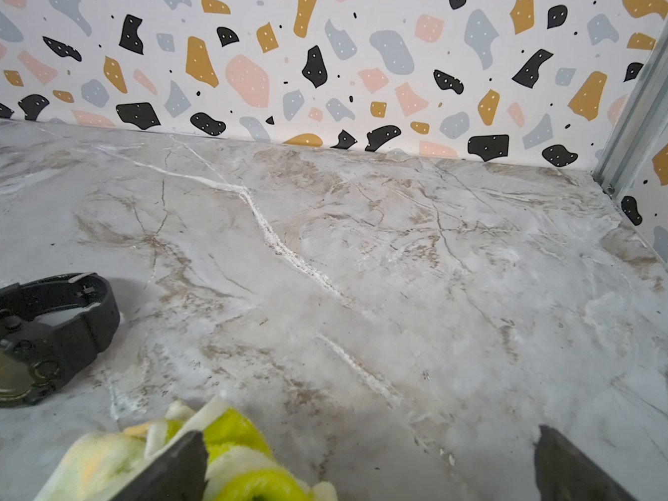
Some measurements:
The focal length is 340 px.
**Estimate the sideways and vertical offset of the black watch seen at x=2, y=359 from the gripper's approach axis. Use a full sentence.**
The alignment correction needed for the black watch seen at x=2, y=359 in the end effector's frame is 185 millimetres left and 29 millimetres down.

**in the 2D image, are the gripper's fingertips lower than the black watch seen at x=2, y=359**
Yes.

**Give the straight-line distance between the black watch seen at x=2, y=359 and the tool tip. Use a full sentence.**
The gap from the gripper tips to the black watch seen at x=2, y=359 is around 198 millimetres.

